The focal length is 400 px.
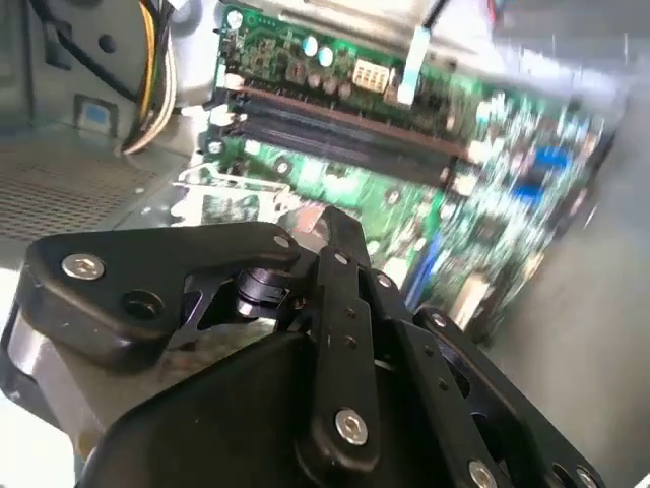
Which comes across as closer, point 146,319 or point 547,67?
point 146,319

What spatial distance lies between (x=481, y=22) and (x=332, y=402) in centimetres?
24.4

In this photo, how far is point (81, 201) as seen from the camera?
7.02 inches

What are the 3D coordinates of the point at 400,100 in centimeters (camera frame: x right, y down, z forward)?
(4.3, -8.0, 22.5)

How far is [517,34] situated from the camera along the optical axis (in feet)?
0.670

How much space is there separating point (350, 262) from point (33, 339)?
79mm

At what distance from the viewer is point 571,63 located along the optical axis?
23.9 centimetres

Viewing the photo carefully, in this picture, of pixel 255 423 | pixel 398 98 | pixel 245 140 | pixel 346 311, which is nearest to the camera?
pixel 255 423

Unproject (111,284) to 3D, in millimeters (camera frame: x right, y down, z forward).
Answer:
(-37, 7, 70)

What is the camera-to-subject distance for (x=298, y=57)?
223 mm

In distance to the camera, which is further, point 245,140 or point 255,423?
point 245,140

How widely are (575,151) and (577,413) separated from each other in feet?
0.521

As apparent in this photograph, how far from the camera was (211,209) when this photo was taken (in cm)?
27.0

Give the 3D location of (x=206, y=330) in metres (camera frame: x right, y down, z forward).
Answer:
(-0.028, 0.021, 0.096)

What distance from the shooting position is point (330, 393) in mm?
66

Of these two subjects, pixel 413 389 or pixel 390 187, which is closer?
pixel 413 389

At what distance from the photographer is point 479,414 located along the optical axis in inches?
3.73

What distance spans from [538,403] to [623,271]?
0.102m

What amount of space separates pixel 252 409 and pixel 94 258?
4.0 centimetres

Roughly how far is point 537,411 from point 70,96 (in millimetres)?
287

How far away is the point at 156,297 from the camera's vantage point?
72mm

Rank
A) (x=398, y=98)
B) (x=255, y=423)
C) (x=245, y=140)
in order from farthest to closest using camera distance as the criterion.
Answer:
(x=245, y=140)
(x=398, y=98)
(x=255, y=423)

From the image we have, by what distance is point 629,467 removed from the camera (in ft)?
0.619
